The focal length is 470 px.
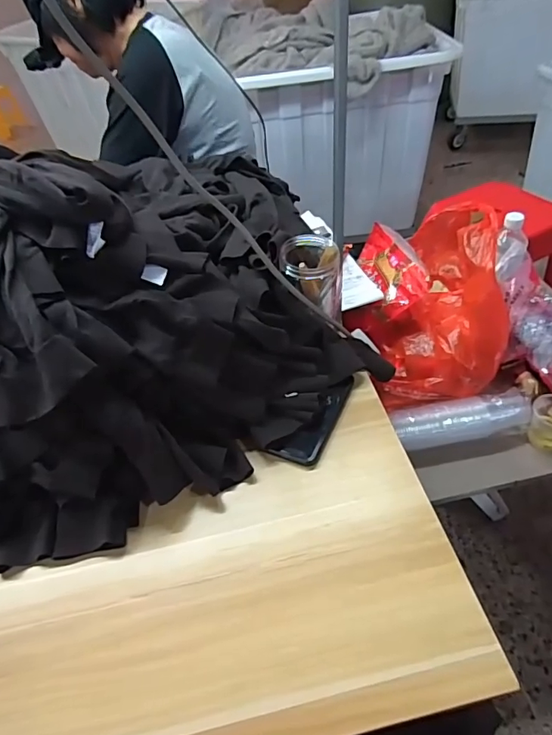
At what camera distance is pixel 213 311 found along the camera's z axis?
563 millimetres

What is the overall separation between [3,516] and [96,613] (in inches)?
6.18

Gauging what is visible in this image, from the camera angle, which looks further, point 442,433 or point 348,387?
point 442,433

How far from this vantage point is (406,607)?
0.456 m

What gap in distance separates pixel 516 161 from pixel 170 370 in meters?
2.417

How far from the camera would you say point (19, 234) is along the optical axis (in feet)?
1.709

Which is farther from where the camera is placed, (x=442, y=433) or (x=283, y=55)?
(x=283, y=55)

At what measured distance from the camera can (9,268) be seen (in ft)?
1.603

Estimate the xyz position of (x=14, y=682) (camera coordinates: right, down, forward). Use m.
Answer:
(-0.243, 0.294, 0.437)

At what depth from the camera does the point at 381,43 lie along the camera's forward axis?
4.507ft

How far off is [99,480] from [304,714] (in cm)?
30.4

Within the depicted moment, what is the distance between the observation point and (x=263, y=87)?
144.5 centimetres

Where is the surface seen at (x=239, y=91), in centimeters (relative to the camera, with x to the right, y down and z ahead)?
(-8.2, -61.9, 105.2)

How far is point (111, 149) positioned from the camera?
98.4 cm

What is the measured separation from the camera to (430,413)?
2.411ft

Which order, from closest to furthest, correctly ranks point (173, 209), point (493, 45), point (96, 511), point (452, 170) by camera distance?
point (96, 511), point (173, 209), point (493, 45), point (452, 170)

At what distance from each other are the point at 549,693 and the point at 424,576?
0.761 m

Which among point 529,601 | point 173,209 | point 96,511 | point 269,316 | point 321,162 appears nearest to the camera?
point 96,511

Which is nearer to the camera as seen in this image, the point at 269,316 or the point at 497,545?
the point at 269,316

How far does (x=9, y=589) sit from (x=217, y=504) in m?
0.238

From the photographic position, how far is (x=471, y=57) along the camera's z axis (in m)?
2.306

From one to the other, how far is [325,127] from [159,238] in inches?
44.95

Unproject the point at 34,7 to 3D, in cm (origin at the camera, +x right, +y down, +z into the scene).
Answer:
(-48.2, -72.0, 93.7)
